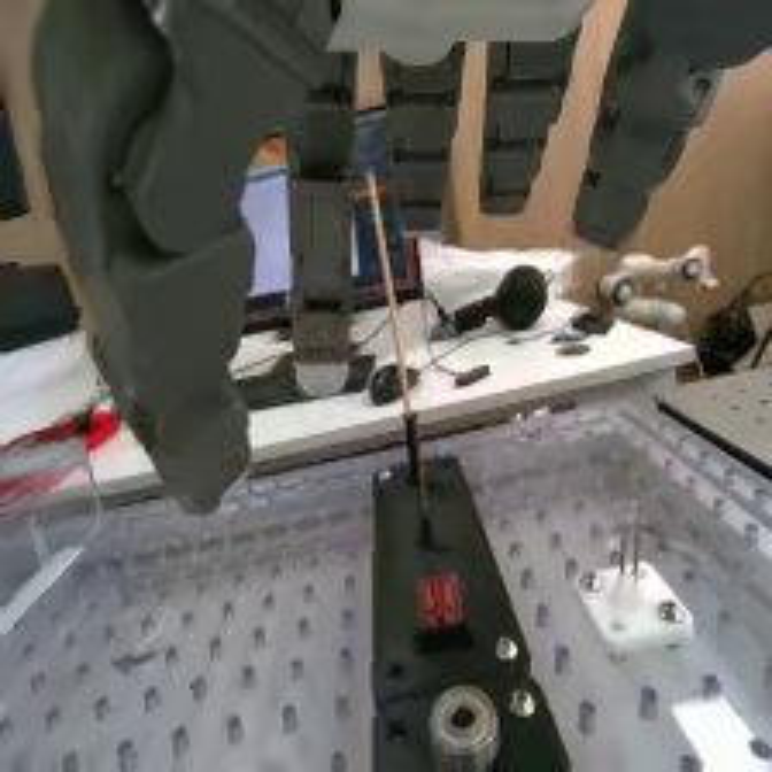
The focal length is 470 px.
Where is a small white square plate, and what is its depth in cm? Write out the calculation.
Position in the image: (632, 604)
Opposite edges: (590, 616), (659, 578)
Apparent size = sqrt((659 - 590)**2 + (616 - 578)**2) = 79 px
Real size ~ 3.7 cm
Depth = focal length * real size / apparent size = 470 * 3.7 / 79 = 22.0 cm
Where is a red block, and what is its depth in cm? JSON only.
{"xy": [439, 601], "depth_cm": 21.6}
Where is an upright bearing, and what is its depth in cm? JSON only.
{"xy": [463, 725], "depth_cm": 16.6}
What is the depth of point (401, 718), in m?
0.19
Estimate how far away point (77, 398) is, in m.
1.19
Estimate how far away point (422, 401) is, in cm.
72.9
